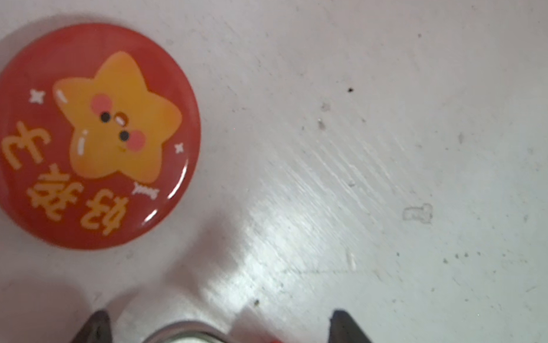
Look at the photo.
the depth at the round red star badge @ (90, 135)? About 85 mm.
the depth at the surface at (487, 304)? About 183 mm.
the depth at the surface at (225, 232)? About 115 mm.
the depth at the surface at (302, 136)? About 123 mm.
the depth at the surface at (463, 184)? About 163 mm.
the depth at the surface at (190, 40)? About 99 mm.
